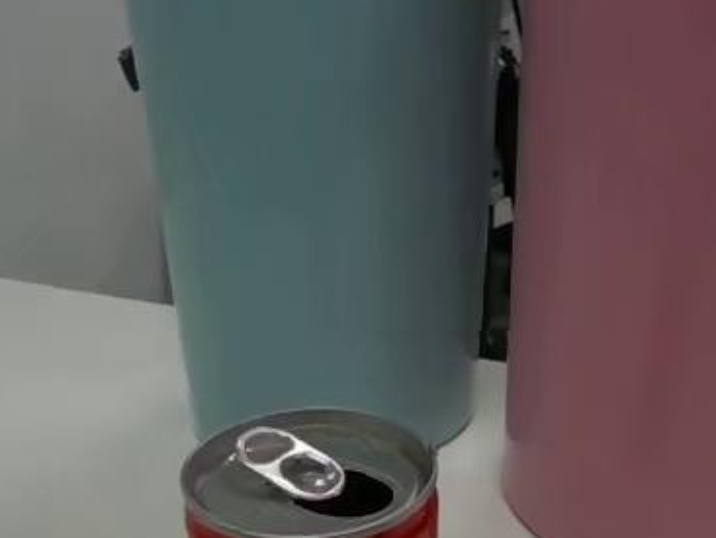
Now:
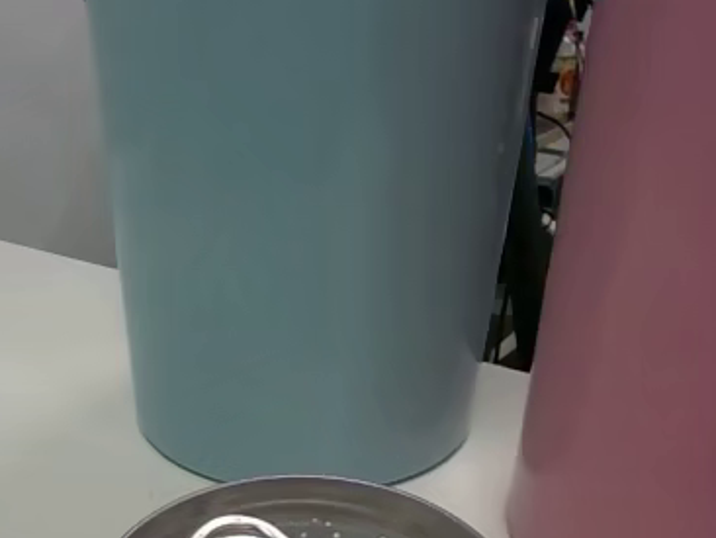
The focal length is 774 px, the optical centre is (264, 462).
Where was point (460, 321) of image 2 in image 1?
[451, 323]
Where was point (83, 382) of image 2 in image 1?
[148, 399]
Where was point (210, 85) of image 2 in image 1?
[239, 157]
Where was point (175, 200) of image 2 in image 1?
[217, 244]
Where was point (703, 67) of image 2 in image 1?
[582, 125]
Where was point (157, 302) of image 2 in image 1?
[207, 324]
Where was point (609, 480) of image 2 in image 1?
[562, 432]
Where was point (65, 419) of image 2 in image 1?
[136, 428]
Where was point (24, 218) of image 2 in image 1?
[76, 269]
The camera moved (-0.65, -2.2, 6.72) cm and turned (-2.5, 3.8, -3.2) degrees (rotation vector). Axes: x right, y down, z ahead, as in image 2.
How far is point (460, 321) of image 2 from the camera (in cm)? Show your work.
Same point in image 1: (451, 323)
Lens distortion: small
With the camera's turn undone = (451, 323) rotated by (2.5, -3.8, 3.2) degrees = (407, 299)
Parallax in x = 407 - 460 = -53 px
Pixels from centre = 407 - 264 = 143 px
Depth = (focal length * move right - pixels from centre * move ahead) / parallax = (774 * (-0.65) - 143 * 6.72) / (-53) = (-503.1 - 960.96) / (-53) = -1464.06 / (-53) = 27.6 cm
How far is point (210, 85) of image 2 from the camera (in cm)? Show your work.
Same point in image 1: (239, 157)
Lens distortion: small
With the camera's turn undone = (239, 157) rotated by (2.5, -3.8, 3.2) degrees = (205, 114)
Parallax in y = 114 - 85 = 29 px
Pixels from centre = 114 - 462 = -348 px
Depth = (focal length * move down - pixels from centre * move ahead) / parallax = (774 * (-2.2) - (-348) * 6.72) / 29 = (-1702.8 - (-2338.56)) / 29 = 635.76 / 29 = 21.9 cm
